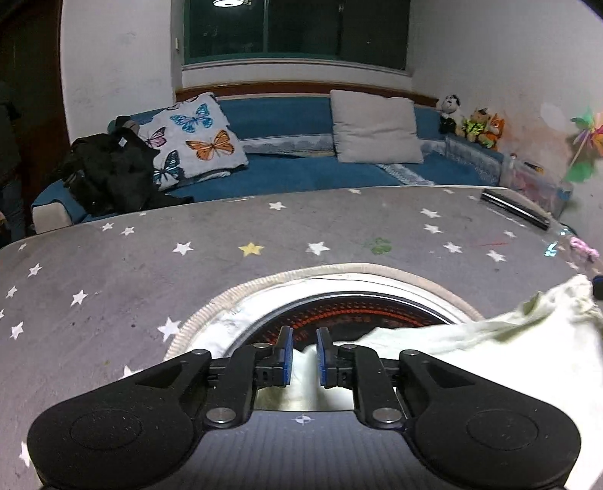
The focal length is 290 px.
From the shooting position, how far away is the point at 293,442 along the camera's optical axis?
4.9 cm

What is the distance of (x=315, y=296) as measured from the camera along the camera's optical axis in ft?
0.864

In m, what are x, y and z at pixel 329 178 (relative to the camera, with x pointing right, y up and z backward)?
(0.138, 0.336, -1.394)

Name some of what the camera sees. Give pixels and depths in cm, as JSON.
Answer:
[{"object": "round red-and-black inset", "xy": [363, 319], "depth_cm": 24.1}, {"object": "butterfly pillow", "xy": [192, 142], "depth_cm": 128.2}, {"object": "grey star-patterned table", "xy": [264, 226], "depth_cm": 35.7}, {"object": "blue sofa", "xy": [302, 169], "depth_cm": 149.4}, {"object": "pale cream garment", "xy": [474, 352], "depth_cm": 17.6}]

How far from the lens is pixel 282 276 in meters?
0.282

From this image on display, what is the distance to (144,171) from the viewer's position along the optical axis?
3.630 ft

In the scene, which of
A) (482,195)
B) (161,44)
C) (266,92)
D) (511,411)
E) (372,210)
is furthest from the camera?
(266,92)

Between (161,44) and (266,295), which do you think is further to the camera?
(161,44)

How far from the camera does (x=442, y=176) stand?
1524 millimetres

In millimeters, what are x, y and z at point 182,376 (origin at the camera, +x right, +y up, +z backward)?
(-36, -39, -73)

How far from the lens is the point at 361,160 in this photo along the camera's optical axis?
5.357 feet

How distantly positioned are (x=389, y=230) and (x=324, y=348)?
0.278 metres

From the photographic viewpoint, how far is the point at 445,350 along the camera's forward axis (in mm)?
180

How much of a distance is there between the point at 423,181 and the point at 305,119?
80.5cm

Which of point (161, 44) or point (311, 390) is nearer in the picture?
point (311, 390)

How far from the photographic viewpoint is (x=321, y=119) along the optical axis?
1.670 m

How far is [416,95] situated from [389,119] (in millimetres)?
750

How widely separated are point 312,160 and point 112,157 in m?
1.110
